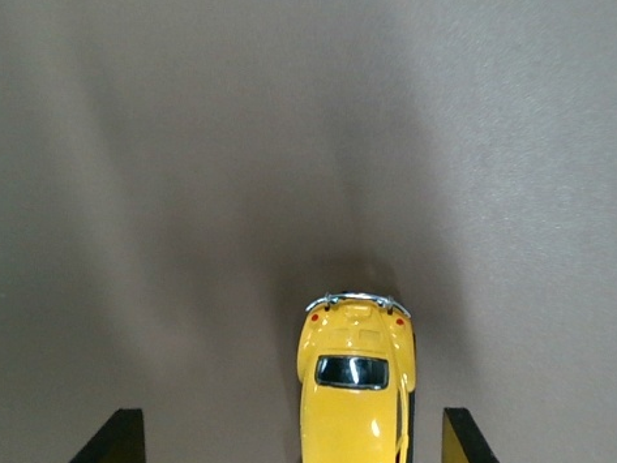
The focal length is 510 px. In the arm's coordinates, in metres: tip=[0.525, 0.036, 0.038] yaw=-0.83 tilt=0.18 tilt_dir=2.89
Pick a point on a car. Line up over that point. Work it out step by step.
Car: at (355, 431)
Spot straight below the gripper: (305, 389)
Gap right in the picture ~ 0.018 m
Gap up in the picture ~ -0.013 m
Picture right, in the arm's axes = (cos(yaw), sin(yaw)) = (cos(-0.83), sin(-0.83)) = (0.675, -0.738)
Picture up, in the arm's axes = (-sin(yaw), cos(yaw)) = (0.738, 0.675)
Move = gap right * picture right + gap up * picture up = 0.018 * (0.675, -0.738) + (-0.013) * (0.738, 0.675) = (0.003, -0.022) m
Target = tip + move = (0.525, 0.036) + (0.003, -0.022) = (0.528, 0.014) m
Distance to move = sqrt(0.003**2 + (-0.022)**2) = 0.022 m
Lined up already (within 0.02 m)? 0.022 >= 0.02, so no
